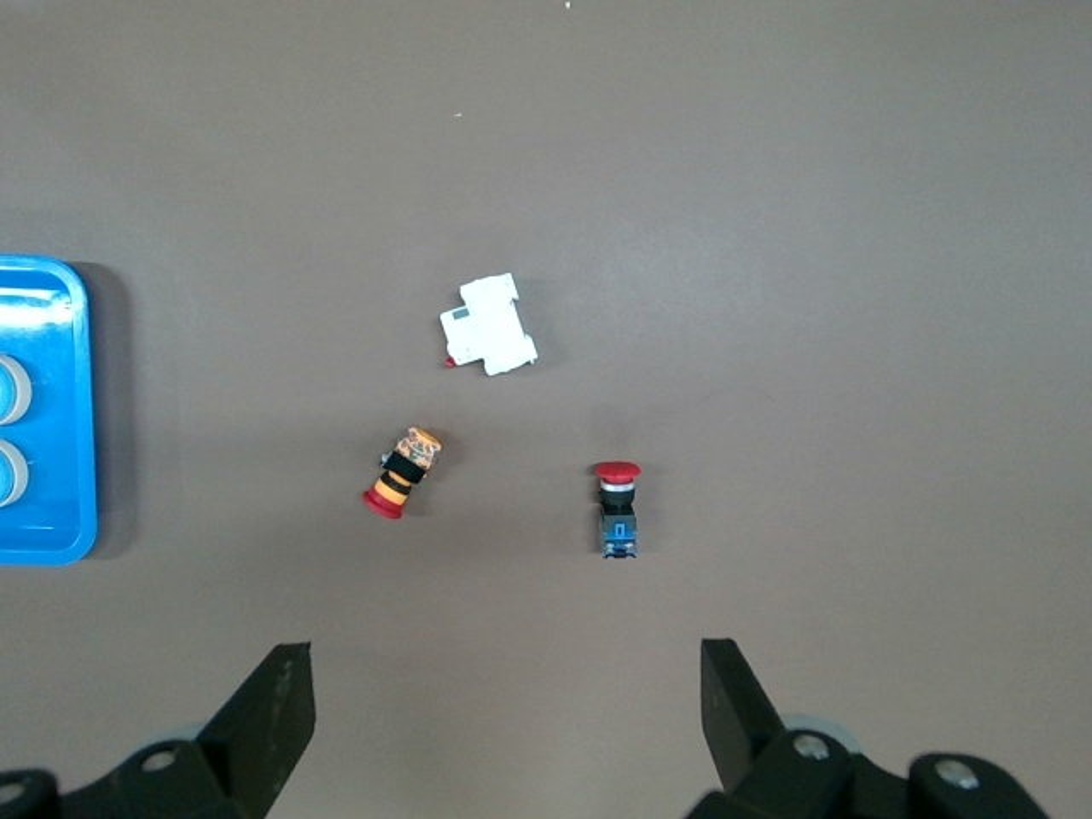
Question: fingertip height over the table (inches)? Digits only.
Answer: 16.6

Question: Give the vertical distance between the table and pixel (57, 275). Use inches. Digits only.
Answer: 1.3

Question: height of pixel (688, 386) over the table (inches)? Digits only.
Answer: 0.0

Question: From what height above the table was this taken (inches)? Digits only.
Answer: 22.8

